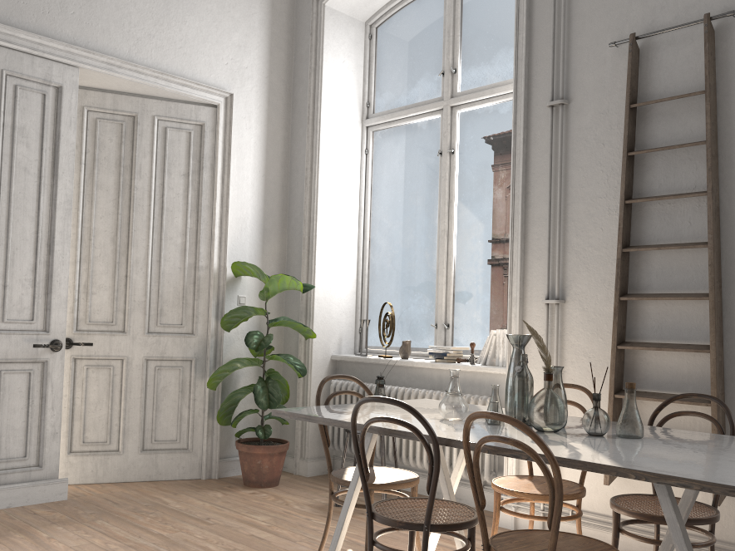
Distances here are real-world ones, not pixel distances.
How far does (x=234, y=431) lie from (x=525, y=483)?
2.75m

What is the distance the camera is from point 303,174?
5965 millimetres

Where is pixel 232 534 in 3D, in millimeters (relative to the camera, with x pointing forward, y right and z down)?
(4027, -747, 1434)

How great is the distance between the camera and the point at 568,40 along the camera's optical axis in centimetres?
437

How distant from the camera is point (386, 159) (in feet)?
19.8

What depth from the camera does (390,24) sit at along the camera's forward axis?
6.12 meters

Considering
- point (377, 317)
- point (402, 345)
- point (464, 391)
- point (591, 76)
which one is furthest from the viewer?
point (377, 317)

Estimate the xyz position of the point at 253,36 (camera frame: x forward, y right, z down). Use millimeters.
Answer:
(5865, -906, -1894)

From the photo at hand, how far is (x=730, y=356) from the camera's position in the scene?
3.61 meters

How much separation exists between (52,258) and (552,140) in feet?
10.5

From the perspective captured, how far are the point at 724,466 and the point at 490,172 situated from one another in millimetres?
3300

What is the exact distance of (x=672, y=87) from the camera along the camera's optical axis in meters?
3.92

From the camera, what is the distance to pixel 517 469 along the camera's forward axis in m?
4.36

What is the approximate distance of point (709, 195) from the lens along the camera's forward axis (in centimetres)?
364

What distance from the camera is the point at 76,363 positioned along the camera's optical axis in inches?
202

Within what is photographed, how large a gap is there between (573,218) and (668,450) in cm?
193

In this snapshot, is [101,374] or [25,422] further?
[101,374]

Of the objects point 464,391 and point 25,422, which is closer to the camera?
point 25,422

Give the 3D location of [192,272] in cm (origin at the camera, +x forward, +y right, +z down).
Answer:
(549, -131, -2)

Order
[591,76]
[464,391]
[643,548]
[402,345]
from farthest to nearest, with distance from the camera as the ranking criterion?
[402,345] > [464,391] > [591,76] > [643,548]

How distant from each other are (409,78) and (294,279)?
1.95 metres

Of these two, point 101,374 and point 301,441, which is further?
point 301,441

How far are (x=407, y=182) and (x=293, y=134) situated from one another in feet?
3.46
